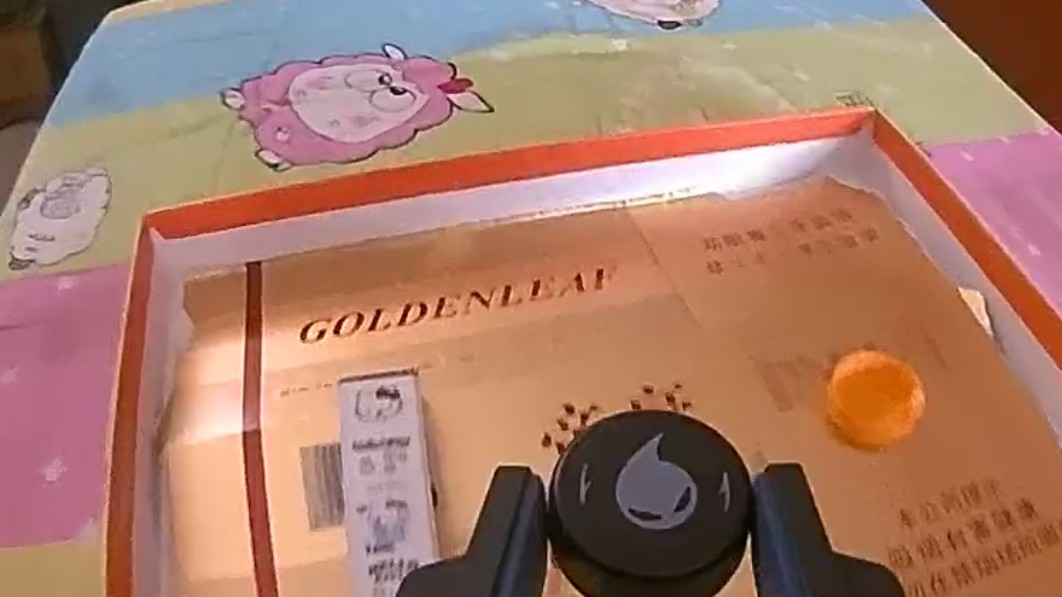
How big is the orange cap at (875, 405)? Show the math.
True span ≈ 3.3 cm
Opposite edges: (875, 348), (875, 451)
Span in pixels = 451 - 348 = 103 px
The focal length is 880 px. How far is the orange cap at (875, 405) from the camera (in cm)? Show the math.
Depth = focal length × true span / span in pixels = 880 × 3.3 / 103 = 28.2 cm
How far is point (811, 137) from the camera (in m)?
0.359
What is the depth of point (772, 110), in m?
0.419
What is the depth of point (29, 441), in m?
0.234
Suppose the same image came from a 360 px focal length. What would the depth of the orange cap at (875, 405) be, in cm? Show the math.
Depth = focal length × true span / span in pixels = 360 × 3.3 / 103 = 11.5 cm
